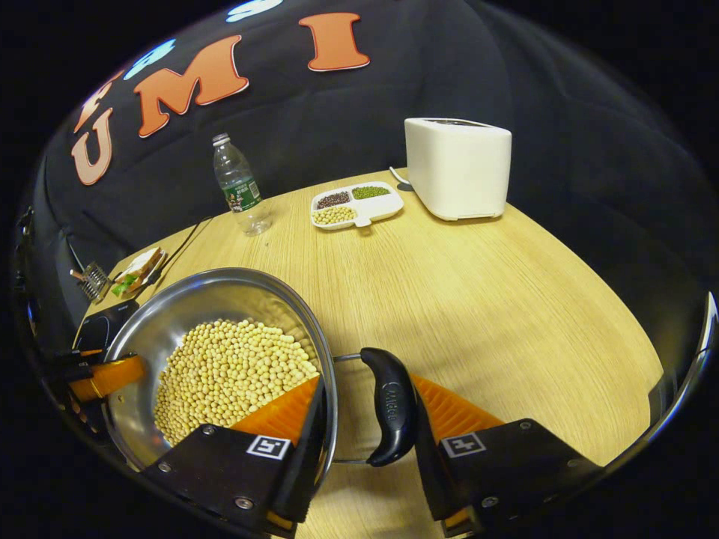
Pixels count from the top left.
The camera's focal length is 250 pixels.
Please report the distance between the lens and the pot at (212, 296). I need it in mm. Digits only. 200
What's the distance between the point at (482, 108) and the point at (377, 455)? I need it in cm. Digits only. 82.8
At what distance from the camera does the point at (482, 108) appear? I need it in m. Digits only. 0.478
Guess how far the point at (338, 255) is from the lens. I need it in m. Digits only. 0.301
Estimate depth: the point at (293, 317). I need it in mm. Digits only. 165
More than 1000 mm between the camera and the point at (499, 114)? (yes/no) no
